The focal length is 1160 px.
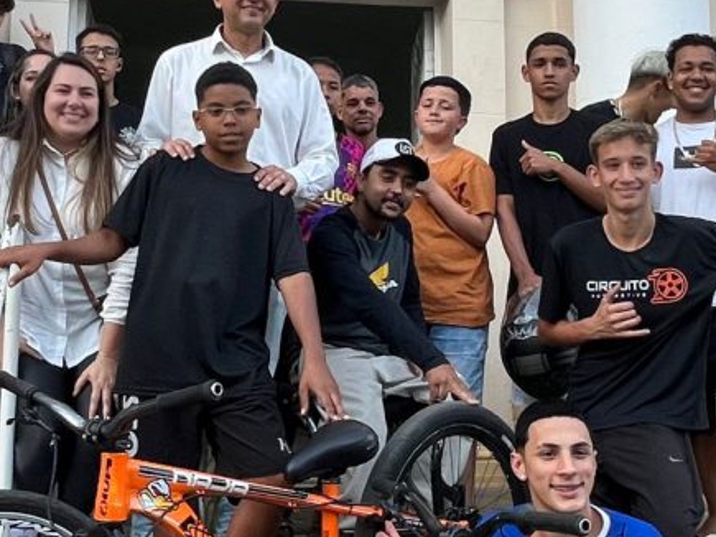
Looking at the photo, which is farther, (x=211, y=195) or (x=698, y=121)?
(x=698, y=121)

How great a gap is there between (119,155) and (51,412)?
51.0 inches

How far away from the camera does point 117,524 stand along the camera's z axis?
2.87 meters

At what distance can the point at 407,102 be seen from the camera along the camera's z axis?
388 inches

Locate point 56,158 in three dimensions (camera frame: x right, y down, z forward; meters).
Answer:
(-1.05, -0.38, 3.95)

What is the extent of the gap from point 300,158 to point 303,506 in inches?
60.3

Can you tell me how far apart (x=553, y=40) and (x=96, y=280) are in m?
2.29

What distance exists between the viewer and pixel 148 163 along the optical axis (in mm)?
3569

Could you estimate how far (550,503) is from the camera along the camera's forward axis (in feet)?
9.36

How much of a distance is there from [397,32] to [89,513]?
6.82 m

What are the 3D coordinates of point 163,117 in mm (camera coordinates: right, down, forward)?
(-727, -563, 4257)

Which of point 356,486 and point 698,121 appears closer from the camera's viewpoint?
point 356,486

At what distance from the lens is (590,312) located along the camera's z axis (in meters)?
3.88

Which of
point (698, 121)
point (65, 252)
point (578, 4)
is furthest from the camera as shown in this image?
point (578, 4)

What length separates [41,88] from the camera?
391cm

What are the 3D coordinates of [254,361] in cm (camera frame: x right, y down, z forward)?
(-31, 27, 347)

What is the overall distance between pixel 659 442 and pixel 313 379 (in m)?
1.08

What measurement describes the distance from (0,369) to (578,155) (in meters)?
2.58

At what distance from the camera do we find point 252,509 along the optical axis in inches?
129

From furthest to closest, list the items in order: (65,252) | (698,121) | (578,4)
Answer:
(578,4)
(698,121)
(65,252)

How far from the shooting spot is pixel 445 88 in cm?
501

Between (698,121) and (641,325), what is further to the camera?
(698,121)

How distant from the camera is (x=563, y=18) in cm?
733
